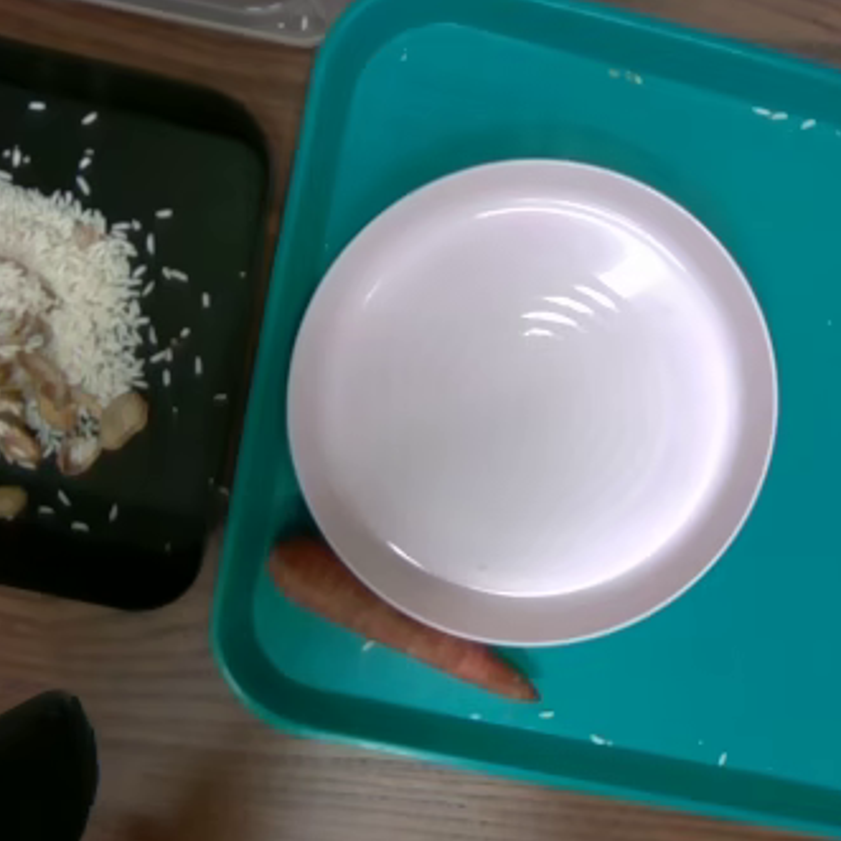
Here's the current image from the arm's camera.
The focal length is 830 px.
Would a small rightward step of the gripper, as seen by the wrist camera, shrink its side-to-side gap to the carrot? no
To tow the black tray located at (174, 141) toward the nearer side edge of the picture, do you pull it right? no
